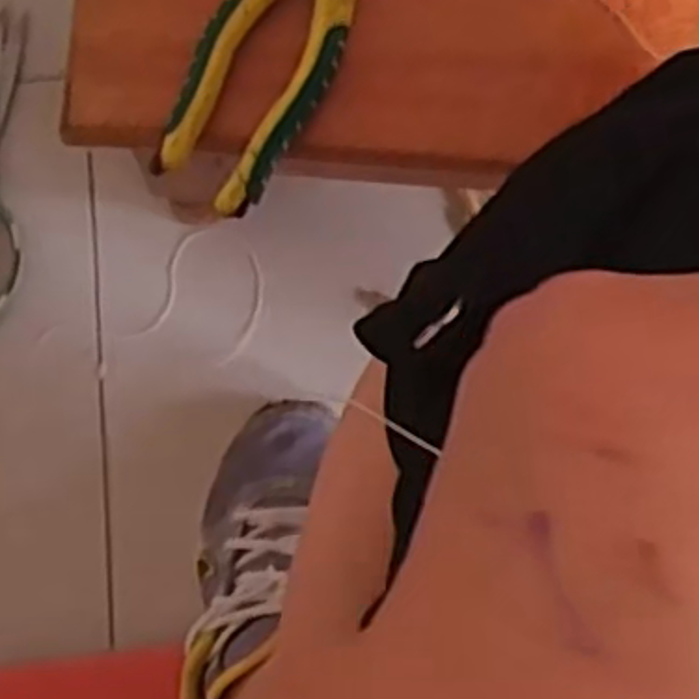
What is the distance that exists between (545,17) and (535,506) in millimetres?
349

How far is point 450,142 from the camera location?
1.517ft

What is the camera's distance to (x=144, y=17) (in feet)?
1.50

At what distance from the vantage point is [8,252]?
0.68 m

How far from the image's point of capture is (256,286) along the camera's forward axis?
0.69m

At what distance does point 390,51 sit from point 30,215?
324 mm

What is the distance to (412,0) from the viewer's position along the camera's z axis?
0.45 metres

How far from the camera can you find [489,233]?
306mm

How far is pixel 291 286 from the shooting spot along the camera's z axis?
2.322ft

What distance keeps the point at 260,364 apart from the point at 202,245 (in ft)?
0.28

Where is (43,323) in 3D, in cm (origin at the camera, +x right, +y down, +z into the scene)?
(-20.0, -1.7, 69.0)

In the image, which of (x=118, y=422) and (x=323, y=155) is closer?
(x=323, y=155)

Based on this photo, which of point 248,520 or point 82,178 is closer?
point 248,520

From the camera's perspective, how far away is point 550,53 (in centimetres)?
45.6

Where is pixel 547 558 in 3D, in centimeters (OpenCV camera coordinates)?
(2.7, 2.9, 15.2)

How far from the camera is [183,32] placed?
0.47 metres

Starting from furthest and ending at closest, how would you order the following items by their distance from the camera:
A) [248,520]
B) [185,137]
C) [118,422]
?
[118,422], [248,520], [185,137]

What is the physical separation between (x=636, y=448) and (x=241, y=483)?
0.50m

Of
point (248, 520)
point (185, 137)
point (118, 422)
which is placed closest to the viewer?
point (185, 137)

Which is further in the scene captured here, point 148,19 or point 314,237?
point 314,237

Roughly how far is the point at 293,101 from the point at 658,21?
0.533ft

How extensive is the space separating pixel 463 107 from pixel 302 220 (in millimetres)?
283

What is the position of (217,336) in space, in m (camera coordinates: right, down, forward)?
(-0.086, -0.009, 0.689)
